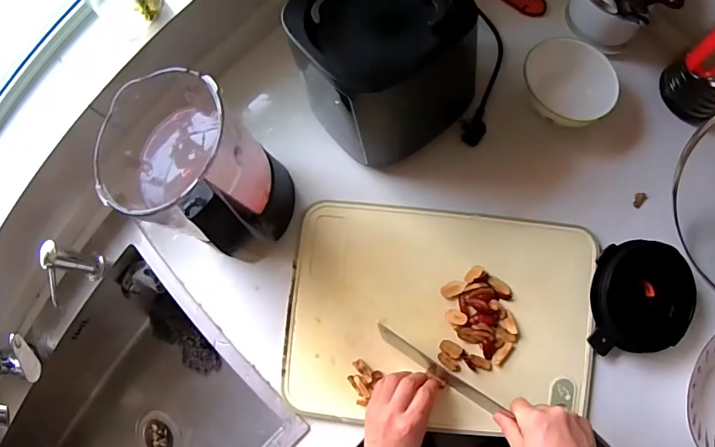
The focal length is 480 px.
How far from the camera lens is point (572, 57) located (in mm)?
566

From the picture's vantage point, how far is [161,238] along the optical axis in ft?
2.184

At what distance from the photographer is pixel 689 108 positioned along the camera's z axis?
0.562m

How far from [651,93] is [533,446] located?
0.536m

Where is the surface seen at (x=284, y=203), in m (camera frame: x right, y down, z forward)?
(-0.095, -0.027, 0.618)

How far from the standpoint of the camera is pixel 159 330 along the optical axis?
32.07 inches

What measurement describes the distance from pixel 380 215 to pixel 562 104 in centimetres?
28.0

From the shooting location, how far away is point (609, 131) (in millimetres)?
597

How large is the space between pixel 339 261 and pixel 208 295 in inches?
7.50

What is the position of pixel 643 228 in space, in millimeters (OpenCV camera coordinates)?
(380, -1, 560)

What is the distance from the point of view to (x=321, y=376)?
0.575 metres

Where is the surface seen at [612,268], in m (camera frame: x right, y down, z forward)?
(0.305, 0.049, 0.515)

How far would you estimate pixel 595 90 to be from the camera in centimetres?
55.8

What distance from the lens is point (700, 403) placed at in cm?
48.4

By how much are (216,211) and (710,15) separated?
69.3cm

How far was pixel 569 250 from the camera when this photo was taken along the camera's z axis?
1.844 ft
